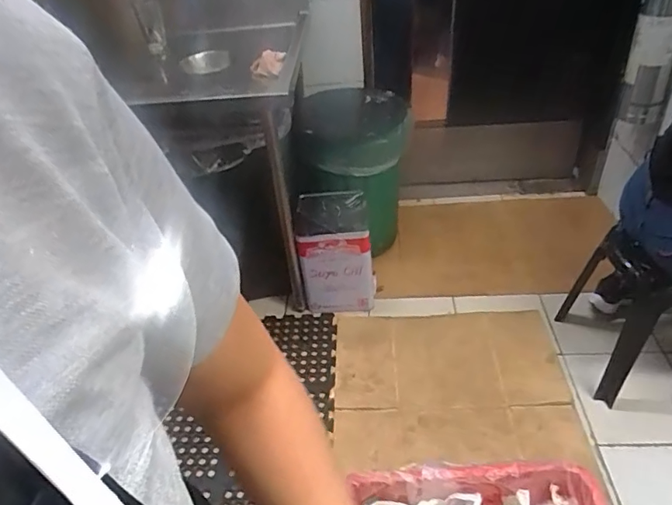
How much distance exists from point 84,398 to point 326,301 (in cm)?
154.0

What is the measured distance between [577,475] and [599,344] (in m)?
0.658

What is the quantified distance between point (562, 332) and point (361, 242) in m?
0.708

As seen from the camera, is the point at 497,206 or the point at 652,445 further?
the point at 497,206

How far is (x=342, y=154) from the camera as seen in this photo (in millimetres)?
1624

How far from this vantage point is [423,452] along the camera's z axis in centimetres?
131.0

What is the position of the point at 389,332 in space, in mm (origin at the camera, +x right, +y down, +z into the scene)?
(176, 262, 1619)

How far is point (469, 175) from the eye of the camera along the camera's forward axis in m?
2.259

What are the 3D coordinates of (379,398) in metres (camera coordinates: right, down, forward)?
(0.126, 0.424, 1.447)

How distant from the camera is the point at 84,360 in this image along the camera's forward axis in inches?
6.09

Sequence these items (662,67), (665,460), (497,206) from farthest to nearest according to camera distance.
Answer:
(497,206), (662,67), (665,460)

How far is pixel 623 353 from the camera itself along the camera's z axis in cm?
132.4

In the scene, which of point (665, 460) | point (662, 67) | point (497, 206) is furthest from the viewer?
point (497, 206)

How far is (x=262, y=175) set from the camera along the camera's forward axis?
1.488 metres

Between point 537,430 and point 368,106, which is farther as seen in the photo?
point 368,106

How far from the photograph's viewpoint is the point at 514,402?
53.75 inches

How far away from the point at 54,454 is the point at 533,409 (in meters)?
1.418

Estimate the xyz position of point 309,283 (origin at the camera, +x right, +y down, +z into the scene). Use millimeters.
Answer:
(-89, 105, 1654)

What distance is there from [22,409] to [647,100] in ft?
6.230

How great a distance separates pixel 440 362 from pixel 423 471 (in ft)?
1.759

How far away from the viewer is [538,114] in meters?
2.005

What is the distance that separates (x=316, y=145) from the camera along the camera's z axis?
5.342ft

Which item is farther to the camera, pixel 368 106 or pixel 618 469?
pixel 368 106
